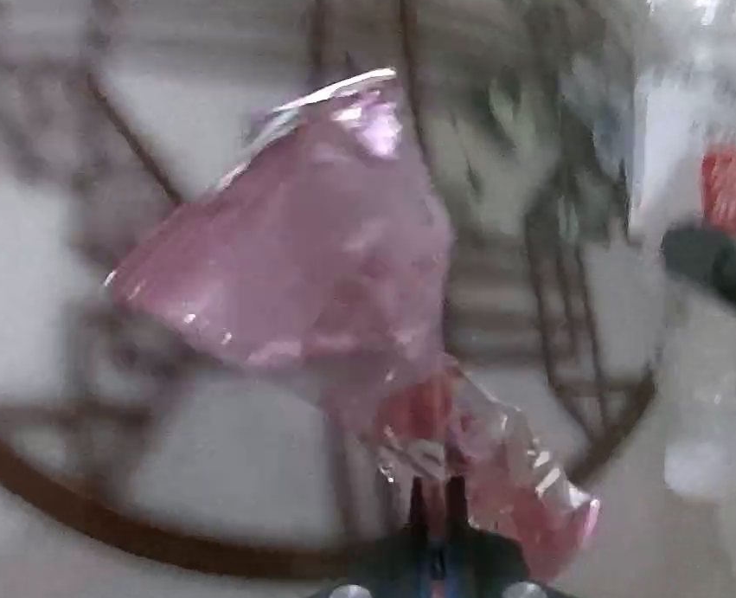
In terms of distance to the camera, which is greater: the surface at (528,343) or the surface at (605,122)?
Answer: the surface at (605,122)
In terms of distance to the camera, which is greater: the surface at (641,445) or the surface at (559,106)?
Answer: the surface at (559,106)
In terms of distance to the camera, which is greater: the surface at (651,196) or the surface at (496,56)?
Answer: the surface at (496,56)
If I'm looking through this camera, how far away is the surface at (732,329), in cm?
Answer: 12.9 cm
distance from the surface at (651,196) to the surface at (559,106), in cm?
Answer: 13.8 cm
